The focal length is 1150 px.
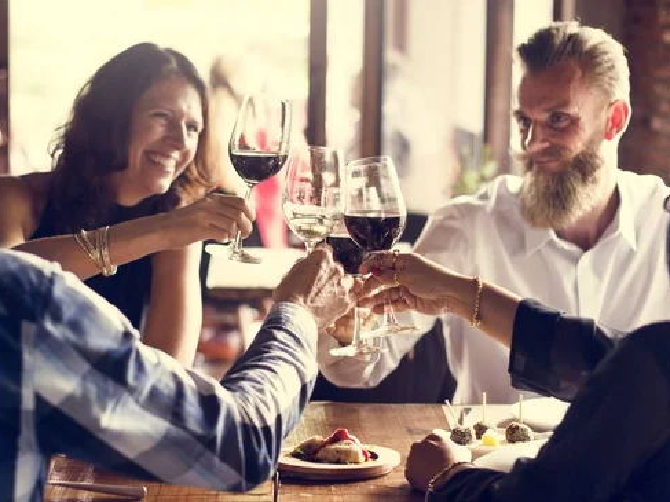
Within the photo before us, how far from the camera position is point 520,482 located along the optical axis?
1382 mm

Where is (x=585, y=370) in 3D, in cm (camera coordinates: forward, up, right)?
(180, -19, 39)

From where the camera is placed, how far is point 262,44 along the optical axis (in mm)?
6118

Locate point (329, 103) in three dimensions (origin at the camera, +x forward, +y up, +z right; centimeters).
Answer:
(599, 76, -3)

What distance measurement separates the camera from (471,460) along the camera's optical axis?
1917 millimetres

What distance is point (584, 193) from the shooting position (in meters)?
2.76

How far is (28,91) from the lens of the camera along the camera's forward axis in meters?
5.99

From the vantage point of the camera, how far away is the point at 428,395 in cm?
291

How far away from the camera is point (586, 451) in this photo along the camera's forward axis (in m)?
1.33

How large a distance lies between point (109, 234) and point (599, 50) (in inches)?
52.4

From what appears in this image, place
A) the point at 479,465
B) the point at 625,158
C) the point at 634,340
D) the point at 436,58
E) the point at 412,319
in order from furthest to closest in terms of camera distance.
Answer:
1. the point at 436,58
2. the point at 625,158
3. the point at 412,319
4. the point at 479,465
5. the point at 634,340

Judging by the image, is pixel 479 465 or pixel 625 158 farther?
pixel 625 158

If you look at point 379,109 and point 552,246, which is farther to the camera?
point 379,109

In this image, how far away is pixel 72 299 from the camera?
1236 millimetres

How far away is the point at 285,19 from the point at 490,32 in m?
1.08

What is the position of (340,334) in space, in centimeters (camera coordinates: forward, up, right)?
(221, -16, 1)

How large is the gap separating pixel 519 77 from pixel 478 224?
1.25 ft

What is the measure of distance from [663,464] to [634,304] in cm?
147

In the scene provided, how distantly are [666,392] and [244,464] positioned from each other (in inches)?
19.5

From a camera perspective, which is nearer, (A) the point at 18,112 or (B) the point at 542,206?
(B) the point at 542,206

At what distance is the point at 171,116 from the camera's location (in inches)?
109

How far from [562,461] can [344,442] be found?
0.64 metres

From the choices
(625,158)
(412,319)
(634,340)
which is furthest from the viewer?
(625,158)
